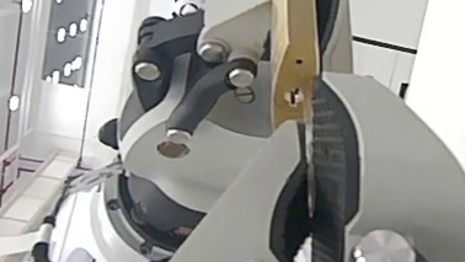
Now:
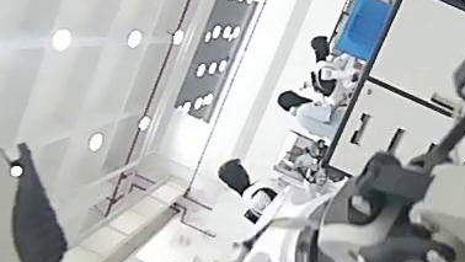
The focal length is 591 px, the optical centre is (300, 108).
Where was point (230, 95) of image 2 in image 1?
[99, 53]
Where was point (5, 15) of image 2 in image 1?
out of view
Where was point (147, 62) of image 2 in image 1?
out of view
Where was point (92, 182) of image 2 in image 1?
out of view
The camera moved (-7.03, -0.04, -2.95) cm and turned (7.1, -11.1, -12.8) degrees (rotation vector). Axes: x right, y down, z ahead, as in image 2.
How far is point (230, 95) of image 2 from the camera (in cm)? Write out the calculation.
Same point in image 1: (99, 53)
Lens distortion: too large to triangulate
Estimated depth ≈ 658.6 cm
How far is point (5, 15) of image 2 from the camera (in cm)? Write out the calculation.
Same point in image 1: out of view, so can't triangulate
Estimated depth ≈ 452.2 cm
